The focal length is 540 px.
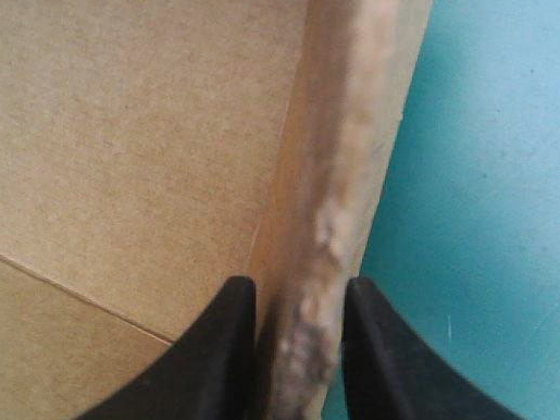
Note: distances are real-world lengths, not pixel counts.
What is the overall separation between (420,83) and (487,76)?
2.5 centimetres

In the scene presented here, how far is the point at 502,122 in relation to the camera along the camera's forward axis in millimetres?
196

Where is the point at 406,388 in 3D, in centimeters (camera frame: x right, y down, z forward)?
(1.8, 2.5, 7.8)

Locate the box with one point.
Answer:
[349, 103]

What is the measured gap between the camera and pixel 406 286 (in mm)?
206

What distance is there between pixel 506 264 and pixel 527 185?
0.03m

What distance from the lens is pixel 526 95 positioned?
0.636 ft

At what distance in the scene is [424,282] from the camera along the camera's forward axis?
0.670ft

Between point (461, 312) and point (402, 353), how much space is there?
4.81 inches

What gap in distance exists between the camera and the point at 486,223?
198 millimetres

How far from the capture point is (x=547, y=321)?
192 millimetres

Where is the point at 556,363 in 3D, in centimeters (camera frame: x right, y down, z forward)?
(9.7, 5.4, 19.1)

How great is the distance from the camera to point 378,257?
20.9 cm

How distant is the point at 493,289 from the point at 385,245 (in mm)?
41

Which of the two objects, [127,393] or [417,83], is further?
[417,83]

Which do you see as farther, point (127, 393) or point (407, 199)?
point (407, 199)

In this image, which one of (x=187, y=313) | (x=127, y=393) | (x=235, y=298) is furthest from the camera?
(x=187, y=313)

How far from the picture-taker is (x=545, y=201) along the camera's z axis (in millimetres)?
192
